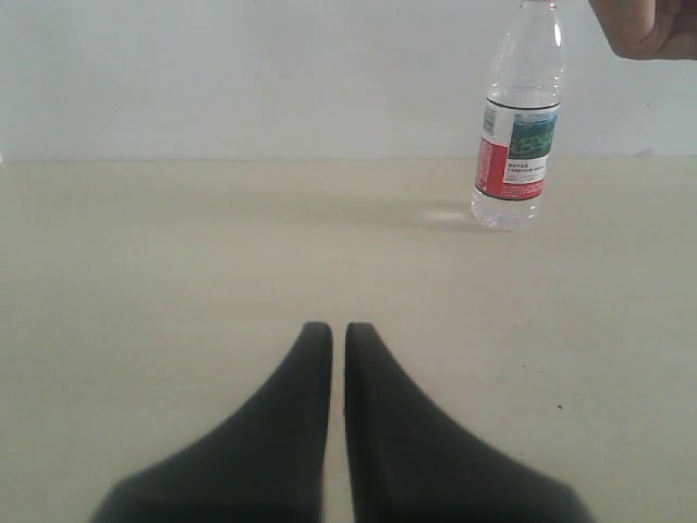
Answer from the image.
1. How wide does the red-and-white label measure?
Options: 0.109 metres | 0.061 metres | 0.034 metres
0.061 metres
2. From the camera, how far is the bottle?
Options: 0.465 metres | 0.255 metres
0.465 metres
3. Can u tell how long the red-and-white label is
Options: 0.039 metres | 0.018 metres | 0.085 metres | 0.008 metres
0.085 metres
